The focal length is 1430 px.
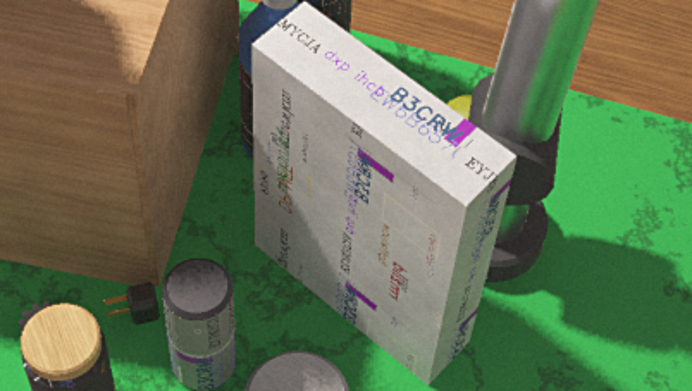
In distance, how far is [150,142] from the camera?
3.559ft

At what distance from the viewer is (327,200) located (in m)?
1.101

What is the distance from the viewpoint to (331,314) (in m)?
1.230

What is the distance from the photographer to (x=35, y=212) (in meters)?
1.164

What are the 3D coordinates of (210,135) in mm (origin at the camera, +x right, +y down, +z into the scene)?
(-124, -56, 1322)

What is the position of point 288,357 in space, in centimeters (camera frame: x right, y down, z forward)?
(-4.6, 13.1, 116.9)

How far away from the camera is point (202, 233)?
4.156ft

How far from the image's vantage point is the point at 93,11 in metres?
1.039

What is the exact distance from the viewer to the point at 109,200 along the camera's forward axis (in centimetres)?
112.4

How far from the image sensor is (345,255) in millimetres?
1145

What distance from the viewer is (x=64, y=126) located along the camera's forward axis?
104.7 cm
